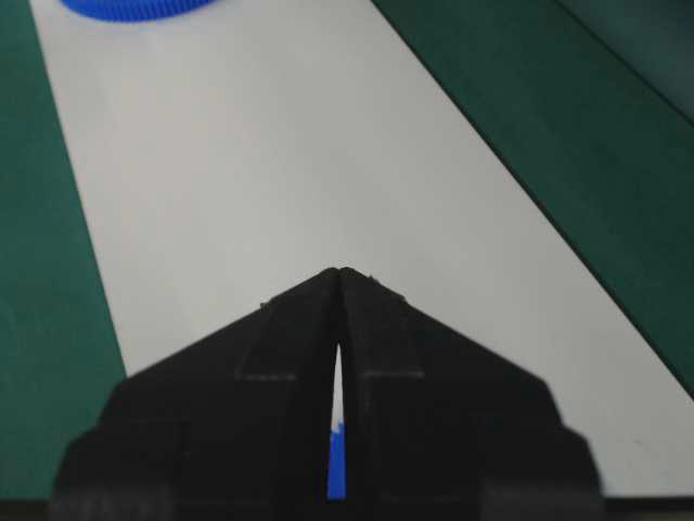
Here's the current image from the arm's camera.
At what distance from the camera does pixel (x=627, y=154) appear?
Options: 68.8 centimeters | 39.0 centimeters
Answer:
39.0 centimeters
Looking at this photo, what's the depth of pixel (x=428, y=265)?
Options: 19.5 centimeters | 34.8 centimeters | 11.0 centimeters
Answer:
34.8 centimeters
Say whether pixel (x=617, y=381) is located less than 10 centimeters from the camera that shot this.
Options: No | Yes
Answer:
No
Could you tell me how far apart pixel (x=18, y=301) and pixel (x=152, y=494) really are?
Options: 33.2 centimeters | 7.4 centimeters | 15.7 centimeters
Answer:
33.2 centimeters
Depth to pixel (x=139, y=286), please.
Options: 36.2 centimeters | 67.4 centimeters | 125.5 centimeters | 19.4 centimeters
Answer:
36.2 centimeters
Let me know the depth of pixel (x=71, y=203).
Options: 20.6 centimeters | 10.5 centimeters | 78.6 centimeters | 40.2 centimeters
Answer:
40.2 centimeters
